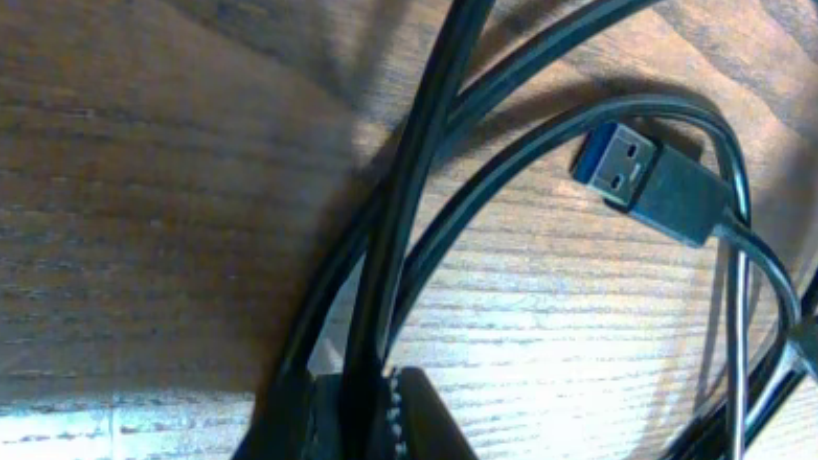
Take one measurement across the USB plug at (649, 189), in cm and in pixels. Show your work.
Real size ≈ 1.4 cm
Opposite edges: (636, 217), (671, 147)
Size in pixels = sqrt((671 - 636)^2 + (217 - 147)^2) = 78 px
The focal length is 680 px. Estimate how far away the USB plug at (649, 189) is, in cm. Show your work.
Depth = focal length * real size / size in pixels = 680 * 1.4 / 78 = 12.2 cm
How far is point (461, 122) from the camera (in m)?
0.10
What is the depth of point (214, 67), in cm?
7.6
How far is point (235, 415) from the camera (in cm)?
9.7
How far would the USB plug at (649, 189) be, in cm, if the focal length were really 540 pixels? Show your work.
Depth = focal length * real size / size in pixels = 540 * 1.4 / 78 = 9.7 cm
